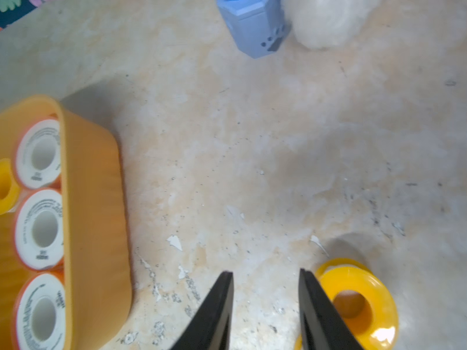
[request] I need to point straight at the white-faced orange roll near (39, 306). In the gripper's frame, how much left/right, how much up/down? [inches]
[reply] 7.5in left; 3.4in down
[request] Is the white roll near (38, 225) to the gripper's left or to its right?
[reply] left
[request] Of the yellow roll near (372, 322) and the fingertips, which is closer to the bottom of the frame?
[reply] the yellow roll near (372, 322)
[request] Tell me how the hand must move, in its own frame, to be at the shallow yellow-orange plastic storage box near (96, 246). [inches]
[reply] 5.6in left; 1.8in down; 2.5in forward
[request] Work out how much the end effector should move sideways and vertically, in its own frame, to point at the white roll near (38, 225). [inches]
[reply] 8.3in left; 1.5in down
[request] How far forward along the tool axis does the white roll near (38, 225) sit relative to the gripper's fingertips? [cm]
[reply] 8.1cm
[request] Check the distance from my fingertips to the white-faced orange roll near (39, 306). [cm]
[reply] 21.2cm
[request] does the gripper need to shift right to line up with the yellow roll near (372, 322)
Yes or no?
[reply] yes
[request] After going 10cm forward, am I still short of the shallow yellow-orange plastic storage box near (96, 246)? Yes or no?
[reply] no
